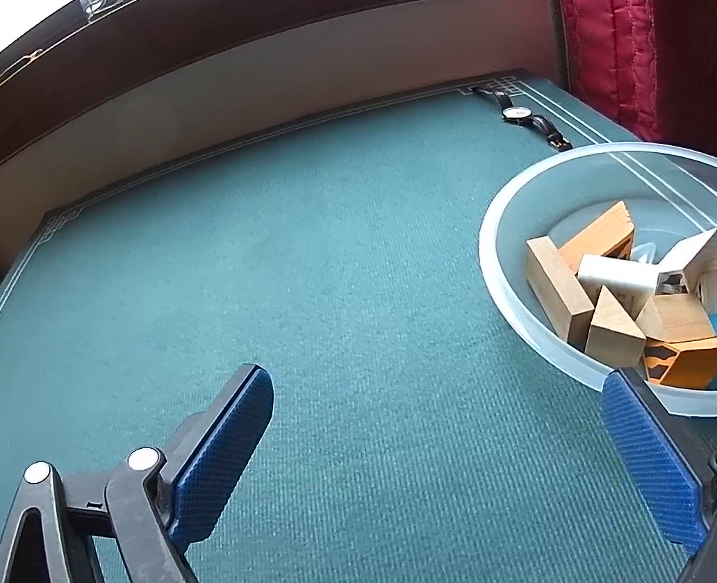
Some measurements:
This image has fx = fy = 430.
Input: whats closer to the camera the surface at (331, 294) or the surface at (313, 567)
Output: The surface at (313, 567).
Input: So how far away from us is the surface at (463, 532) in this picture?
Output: ~15.5 centimeters.
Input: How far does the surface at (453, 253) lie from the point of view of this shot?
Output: ~27.7 centimeters.
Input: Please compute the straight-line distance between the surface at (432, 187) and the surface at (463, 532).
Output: ~26.3 centimeters.
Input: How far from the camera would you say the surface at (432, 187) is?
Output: ~33.9 centimeters.
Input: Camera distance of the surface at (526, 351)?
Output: ~20.9 centimeters.
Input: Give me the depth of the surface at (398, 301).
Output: ~25.8 centimeters.
